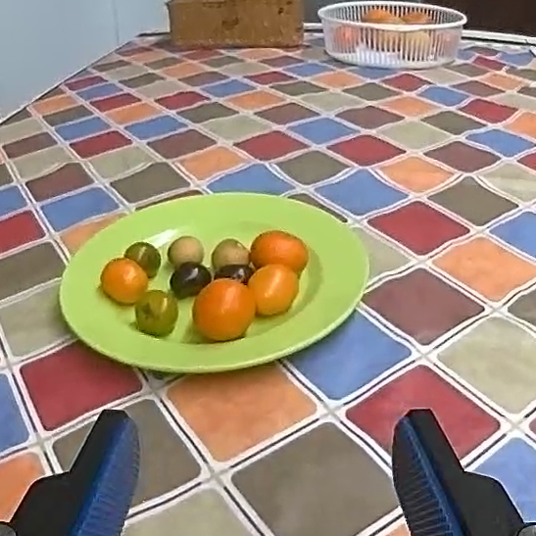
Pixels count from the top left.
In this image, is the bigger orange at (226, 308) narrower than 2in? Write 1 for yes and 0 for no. 1
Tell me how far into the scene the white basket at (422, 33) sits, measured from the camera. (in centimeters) The camera is 88.9cm from the white basket at (422, 33).
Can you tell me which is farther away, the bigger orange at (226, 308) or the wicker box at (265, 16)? the wicker box
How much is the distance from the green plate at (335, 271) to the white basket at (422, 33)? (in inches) Best guess: 24.6in.
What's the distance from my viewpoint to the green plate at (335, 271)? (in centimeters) Close to 42.6cm.
